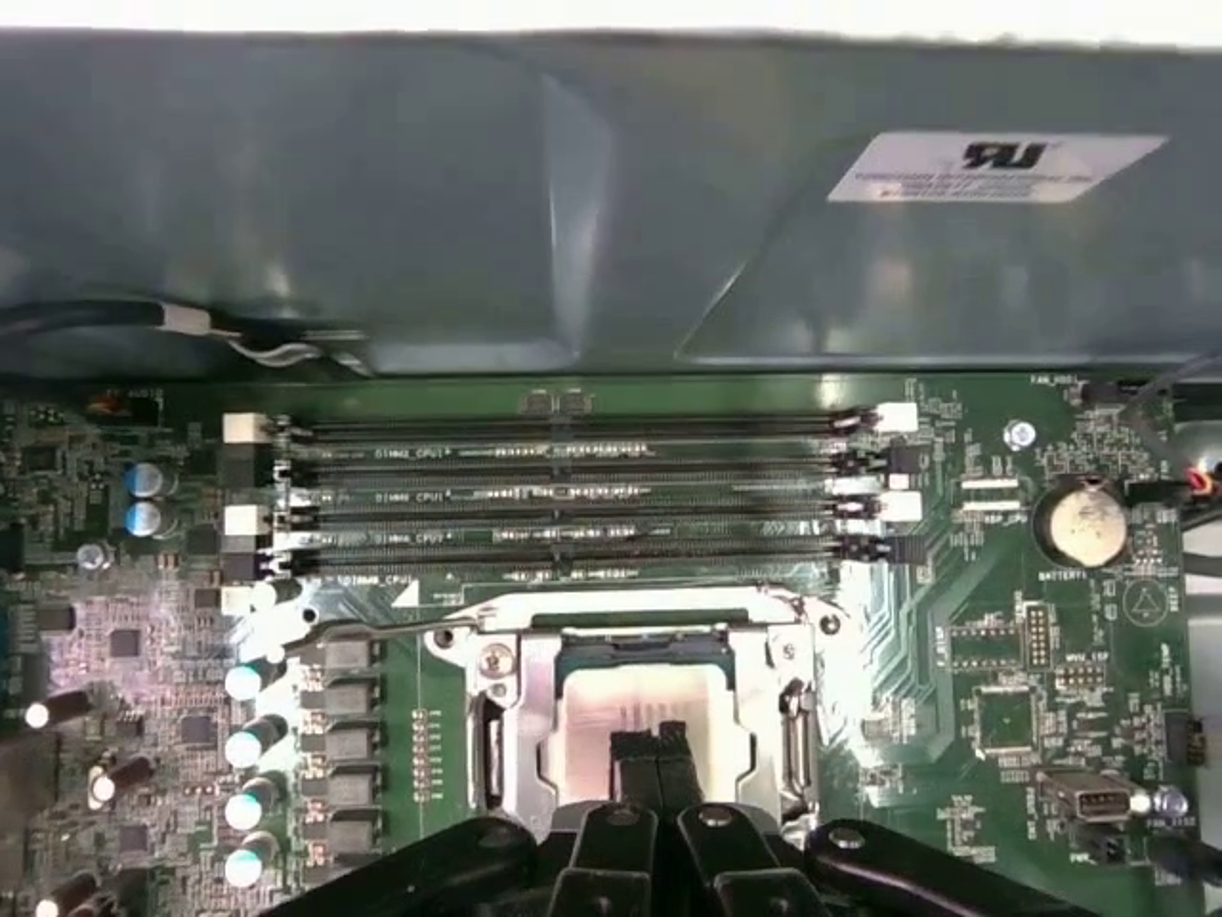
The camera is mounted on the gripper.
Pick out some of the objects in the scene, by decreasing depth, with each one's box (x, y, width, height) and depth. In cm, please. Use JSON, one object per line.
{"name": "black cable", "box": [1182, 554, 40, 25], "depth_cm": 21.2}
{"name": "cylindrical capacitor", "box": [1153, 785, 38, 35], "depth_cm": 19.1}
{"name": "black RAM slot", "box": [306, 409, 568, 36], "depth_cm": 18.6}
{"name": "metal USB port", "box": [1037, 770, 103, 53], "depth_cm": 17.8}
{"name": "green motherboard", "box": [0, 373, 1203, 544], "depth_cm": 17.8}
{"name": "cylindrical capacitor", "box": [74, 543, 41, 30], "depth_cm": 17.6}
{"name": "cylindrical capacitor", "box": [250, 579, 52, 32], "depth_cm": 17.2}
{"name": "cylindrical capacitor", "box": [223, 774, 60, 57], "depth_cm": 17.2}
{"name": "cylindrical capacitor", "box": [124, 462, 54, 37], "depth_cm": 17.2}
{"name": "cylindrical capacitor", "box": [124, 501, 54, 38], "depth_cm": 17.1}
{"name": "cylindrical capacitor", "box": [223, 659, 63, 42], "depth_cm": 17.0}
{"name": "cylindrical capacitor", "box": [90, 755, 65, 49], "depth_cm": 17.0}
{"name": "cylindrical capacitor", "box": [225, 714, 63, 54], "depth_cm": 16.9}
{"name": "cylindrical capacitor", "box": [25, 690, 69, 40], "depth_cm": 16.8}
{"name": "cylindrical capacitor", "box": [223, 831, 56, 57], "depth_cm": 16.8}
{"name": "black cable", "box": [0, 300, 162, 38], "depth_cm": 12.2}

